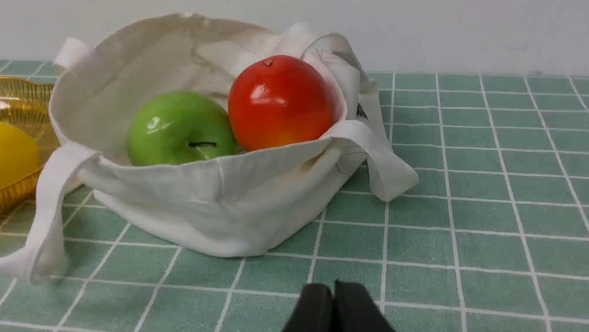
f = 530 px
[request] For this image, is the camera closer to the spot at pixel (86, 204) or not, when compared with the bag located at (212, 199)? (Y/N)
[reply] N
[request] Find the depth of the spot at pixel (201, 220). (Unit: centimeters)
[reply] 33 cm
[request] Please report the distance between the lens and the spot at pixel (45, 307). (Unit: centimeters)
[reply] 35 cm
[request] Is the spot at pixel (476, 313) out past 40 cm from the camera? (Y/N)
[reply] N
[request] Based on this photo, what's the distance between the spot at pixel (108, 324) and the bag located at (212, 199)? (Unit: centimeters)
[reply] 11 cm
